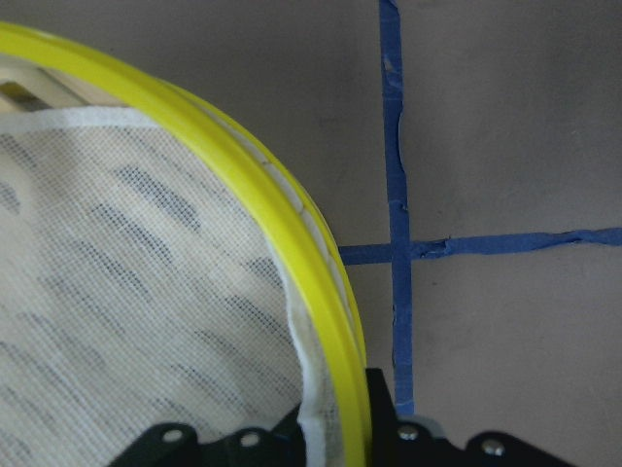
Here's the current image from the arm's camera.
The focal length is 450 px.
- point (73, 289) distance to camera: 17.7 centimetres
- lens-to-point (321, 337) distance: 11.7 centimetres
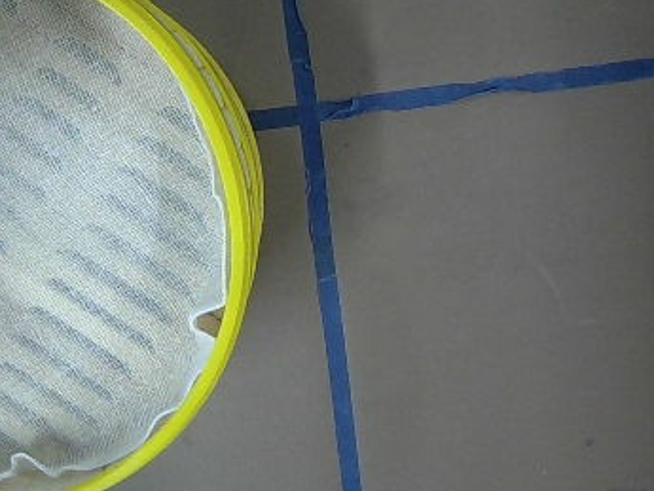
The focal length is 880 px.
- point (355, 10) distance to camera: 42.3 centimetres
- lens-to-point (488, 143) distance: 43.9 centimetres
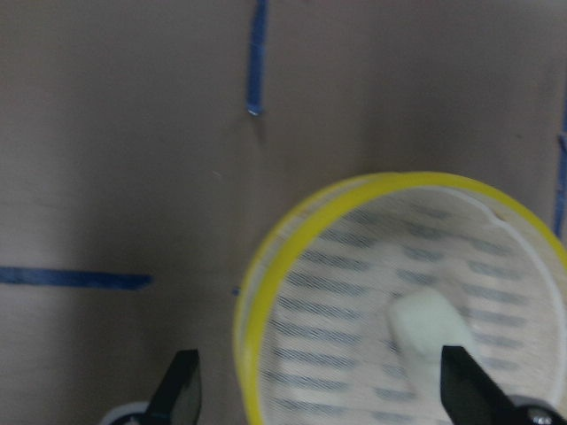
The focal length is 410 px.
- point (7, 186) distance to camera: 24.4 centimetres
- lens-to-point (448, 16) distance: 29.1 centimetres
